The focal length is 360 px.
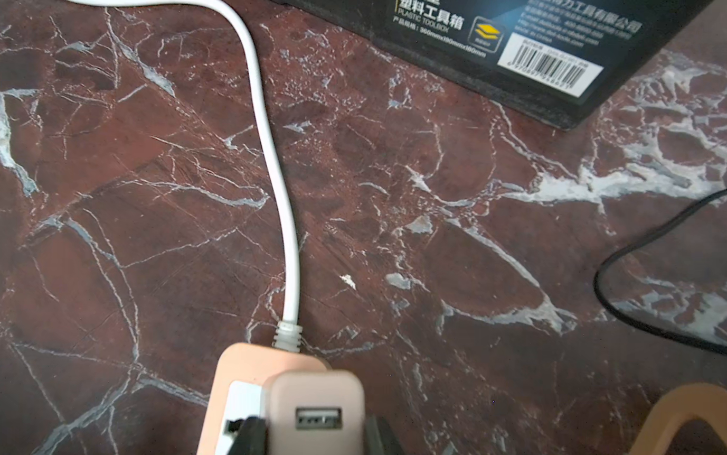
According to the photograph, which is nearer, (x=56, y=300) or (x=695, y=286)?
(x=56, y=300)

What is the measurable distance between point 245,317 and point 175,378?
4.5cm

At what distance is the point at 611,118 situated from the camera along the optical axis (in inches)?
8.98

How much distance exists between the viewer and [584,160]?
0.218 metres

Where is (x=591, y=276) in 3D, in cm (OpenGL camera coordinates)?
(11.3, -2.3, -19.7)

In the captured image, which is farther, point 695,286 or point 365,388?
point 695,286

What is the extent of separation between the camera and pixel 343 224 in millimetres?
199

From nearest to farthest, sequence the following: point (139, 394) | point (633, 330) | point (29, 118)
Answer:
1. point (139, 394)
2. point (633, 330)
3. point (29, 118)

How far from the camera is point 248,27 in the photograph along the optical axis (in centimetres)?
24.2

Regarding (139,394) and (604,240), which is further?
(604,240)

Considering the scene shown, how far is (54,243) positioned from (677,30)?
312 millimetres

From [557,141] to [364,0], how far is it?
13.4 cm

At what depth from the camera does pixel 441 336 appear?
0.183 m

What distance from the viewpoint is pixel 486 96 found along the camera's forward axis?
0.732ft

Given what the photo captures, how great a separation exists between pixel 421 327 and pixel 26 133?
27.4 centimetres

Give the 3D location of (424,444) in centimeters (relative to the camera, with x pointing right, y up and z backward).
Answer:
(2.7, -9.3, -16.7)

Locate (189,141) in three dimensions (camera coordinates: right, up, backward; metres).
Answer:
(-0.110, 0.050, -0.212)

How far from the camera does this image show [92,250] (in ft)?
0.612

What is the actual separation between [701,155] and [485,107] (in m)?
0.114

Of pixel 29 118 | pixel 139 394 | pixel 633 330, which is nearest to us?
pixel 139 394

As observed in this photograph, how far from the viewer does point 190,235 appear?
193 mm

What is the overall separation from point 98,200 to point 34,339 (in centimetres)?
7.9

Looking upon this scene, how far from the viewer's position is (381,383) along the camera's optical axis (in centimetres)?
17.4
